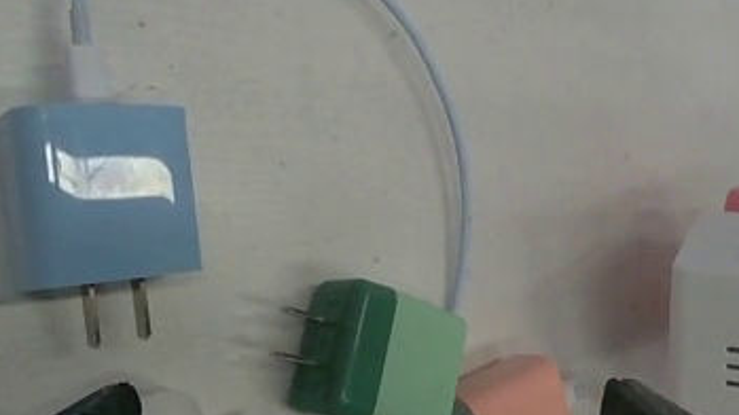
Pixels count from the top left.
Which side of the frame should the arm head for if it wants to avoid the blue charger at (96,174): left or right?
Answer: Right.
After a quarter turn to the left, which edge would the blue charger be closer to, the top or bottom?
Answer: Bottom.
